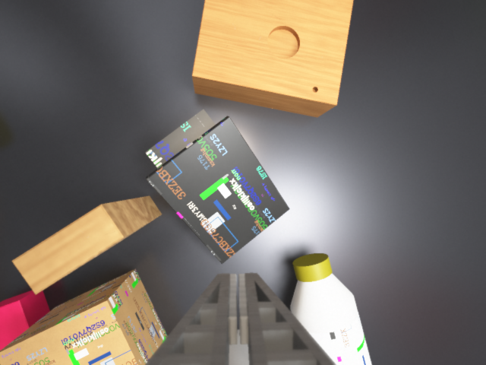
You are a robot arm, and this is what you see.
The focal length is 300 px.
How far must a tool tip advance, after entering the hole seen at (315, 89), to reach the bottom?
~0.6 cm
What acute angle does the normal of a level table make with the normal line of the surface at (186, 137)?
~0°
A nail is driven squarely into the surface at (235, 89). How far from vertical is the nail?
~90°
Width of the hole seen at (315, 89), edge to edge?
~0.5 cm
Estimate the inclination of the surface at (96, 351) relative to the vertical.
~90°
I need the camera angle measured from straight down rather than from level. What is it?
~6°
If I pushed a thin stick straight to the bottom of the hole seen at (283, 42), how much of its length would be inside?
~0.6 cm
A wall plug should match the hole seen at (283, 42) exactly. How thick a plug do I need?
~2.6 cm
